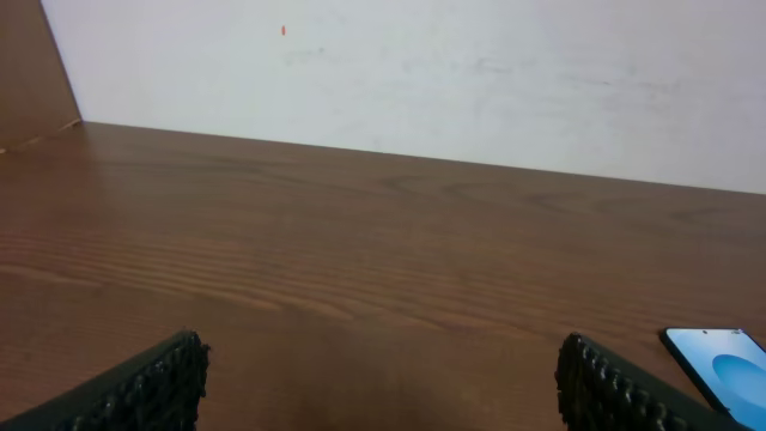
sideways move needed to align with the phone in inches? Right by 11 inches.
how far till the fingertips are even with the phone
[inches] About 6 inches.
Based on the hand-eye camera, up or down to aim at the phone? Down.
